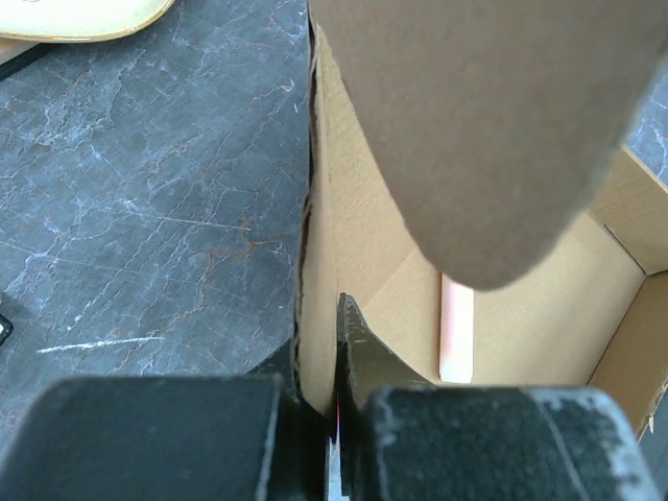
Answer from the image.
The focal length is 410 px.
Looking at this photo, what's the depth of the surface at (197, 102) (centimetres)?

29.1 cm

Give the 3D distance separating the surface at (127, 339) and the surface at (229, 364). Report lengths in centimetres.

6.2 cm

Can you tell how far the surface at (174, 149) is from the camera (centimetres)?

27.9 cm

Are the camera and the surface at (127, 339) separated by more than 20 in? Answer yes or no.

no

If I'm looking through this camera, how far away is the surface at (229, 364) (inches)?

10.2 in

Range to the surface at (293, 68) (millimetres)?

317 mm

